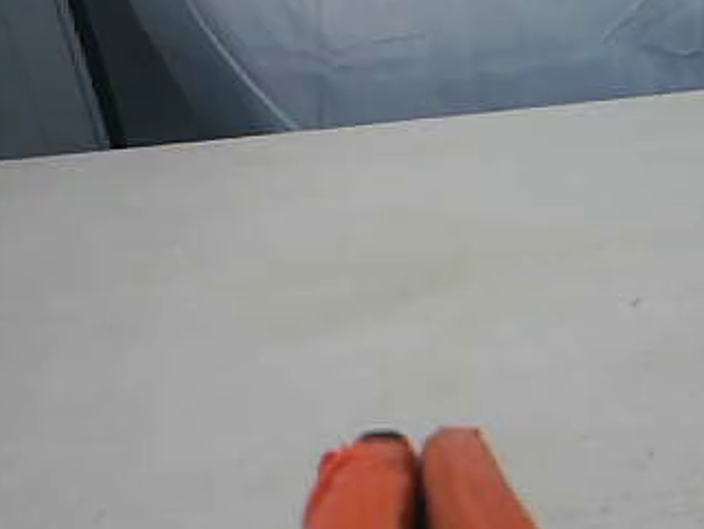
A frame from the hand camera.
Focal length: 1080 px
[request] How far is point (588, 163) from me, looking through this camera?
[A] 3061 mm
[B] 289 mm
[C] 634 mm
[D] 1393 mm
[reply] C
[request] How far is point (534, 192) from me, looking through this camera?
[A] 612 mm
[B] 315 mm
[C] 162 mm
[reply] A
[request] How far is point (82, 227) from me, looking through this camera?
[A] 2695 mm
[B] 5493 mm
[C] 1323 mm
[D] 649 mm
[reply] D
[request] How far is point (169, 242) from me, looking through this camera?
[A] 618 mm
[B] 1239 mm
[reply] A
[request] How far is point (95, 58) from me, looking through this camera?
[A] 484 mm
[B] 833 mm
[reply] B
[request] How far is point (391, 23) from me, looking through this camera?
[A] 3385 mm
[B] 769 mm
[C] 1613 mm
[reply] B
